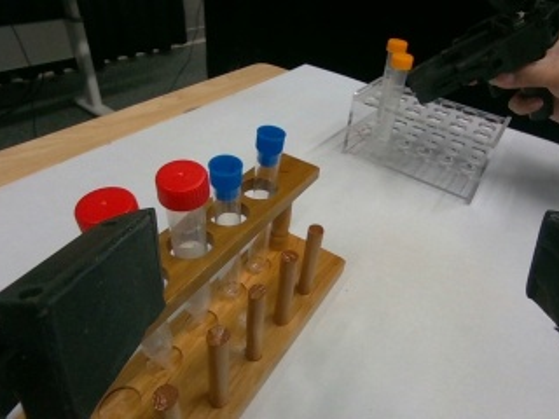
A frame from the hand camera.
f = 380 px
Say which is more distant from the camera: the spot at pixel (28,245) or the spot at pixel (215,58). the spot at pixel (215,58)
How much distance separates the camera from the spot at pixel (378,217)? Somewhere near 0.355 m.
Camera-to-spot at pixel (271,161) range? Roughly 0.216 m.
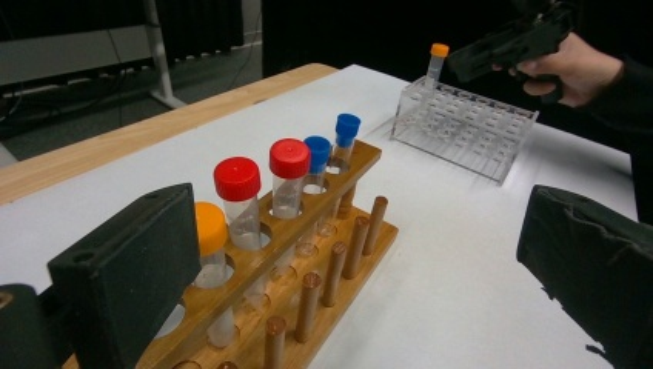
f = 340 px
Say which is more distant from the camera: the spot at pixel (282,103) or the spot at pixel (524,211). the spot at pixel (282,103)
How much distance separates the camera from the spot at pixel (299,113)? Somewhere near 0.500 m.
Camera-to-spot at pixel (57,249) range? Roughly 0.263 m.
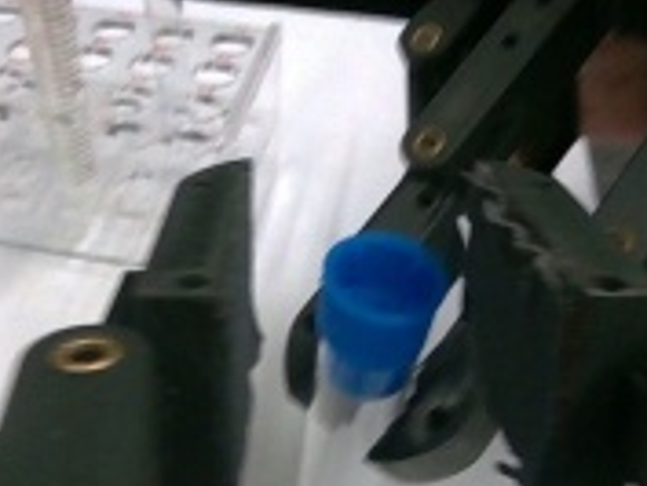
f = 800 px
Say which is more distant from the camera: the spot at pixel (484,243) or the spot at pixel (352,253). the spot at pixel (352,253)
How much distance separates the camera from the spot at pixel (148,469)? Somewhere near 0.061 m.
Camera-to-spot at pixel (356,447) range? Roughly 0.124 m.
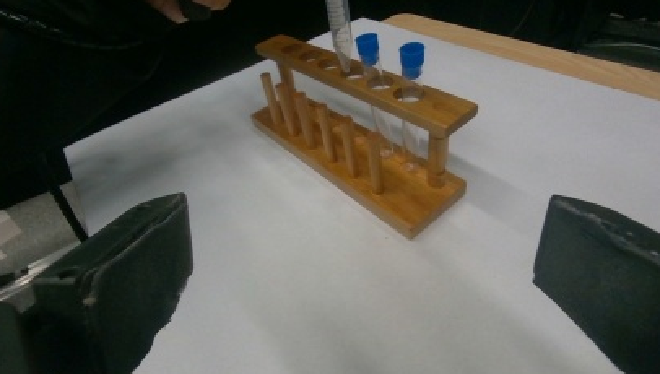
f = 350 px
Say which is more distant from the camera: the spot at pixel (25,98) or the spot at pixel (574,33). the spot at pixel (574,33)
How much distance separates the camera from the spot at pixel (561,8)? Somewhere near 1.371 m.
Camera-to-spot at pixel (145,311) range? Roughly 0.068 m.
